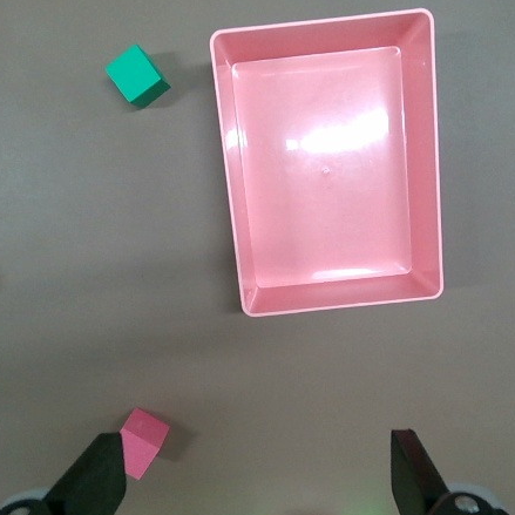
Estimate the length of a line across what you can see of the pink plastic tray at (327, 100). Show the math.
True size ~ 32.3 cm
Opposite edges: (320, 20), (350, 305)
Size in pixels = sqrt((350 - 320)**2 + (305 - 20)**2) = 287 px
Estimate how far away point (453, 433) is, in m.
0.683
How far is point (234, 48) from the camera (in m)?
0.527
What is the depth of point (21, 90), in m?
0.583
